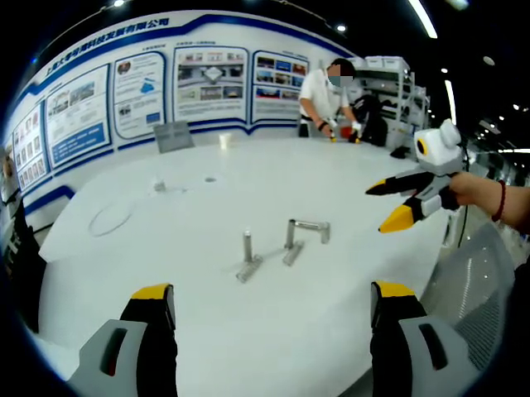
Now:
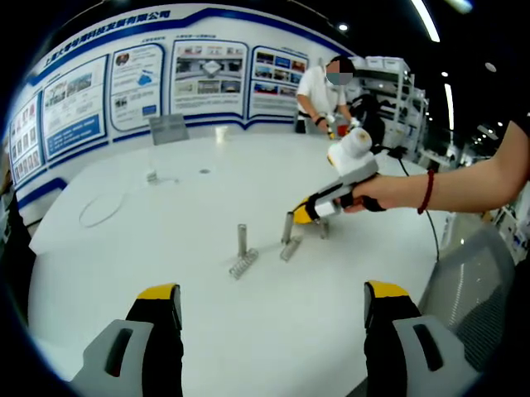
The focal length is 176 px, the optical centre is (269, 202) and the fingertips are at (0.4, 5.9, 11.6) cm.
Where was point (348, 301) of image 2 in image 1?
[350, 302]
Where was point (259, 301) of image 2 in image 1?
[264, 303]
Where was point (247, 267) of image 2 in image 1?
[252, 272]
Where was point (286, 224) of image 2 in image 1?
[288, 231]
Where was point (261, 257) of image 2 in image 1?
[265, 262]
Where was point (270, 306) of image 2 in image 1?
[274, 308]
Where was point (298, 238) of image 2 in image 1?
[301, 243]
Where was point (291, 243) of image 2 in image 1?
[294, 248]
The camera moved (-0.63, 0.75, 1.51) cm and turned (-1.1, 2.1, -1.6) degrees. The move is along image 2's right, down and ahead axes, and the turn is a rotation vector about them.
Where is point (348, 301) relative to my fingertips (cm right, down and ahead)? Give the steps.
Match in image 1: (350, 302)
Lens distortion: too large to triangulate
Depth by eye ≈ 19.0 cm
Right of the camera ≈ 10.5 cm
Down from the camera ≈ 13.2 cm
Offset = (right, down, depth) - fingertips = (10.5, 13.2, 19.0) - (0.4, 5.9, 11.6) = (10.1, 7.3, 7.4) cm
Is that point where the fingertips would close? no
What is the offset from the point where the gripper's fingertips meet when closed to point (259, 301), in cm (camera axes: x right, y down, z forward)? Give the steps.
Match in image 1: (264, 303)
Lens distortion: too large to triangulate
Depth by eye ≈ 19.2 cm
Right of the camera ≈ -1.2 cm
Down from the camera ≈ 12.2 cm
Offset = (right, down, depth) - fingertips = (-1.2, 12.2, 19.2) - (0.4, 5.9, 11.6) = (-1.6, 6.3, 7.6) cm
Is that point where the fingertips would close? no
